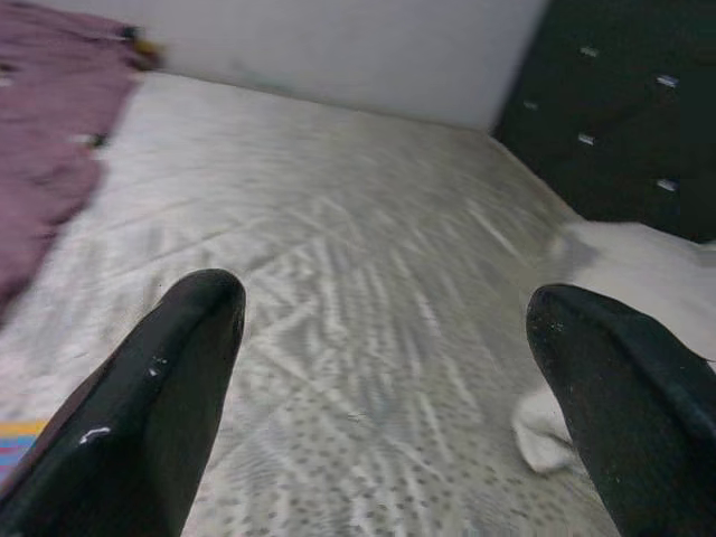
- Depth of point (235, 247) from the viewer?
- about 699 millimeters
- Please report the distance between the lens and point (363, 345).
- about 603 millimeters
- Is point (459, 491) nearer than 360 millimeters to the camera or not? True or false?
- false
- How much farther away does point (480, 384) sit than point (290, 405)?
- about 100 millimeters
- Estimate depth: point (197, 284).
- about 90 millimeters
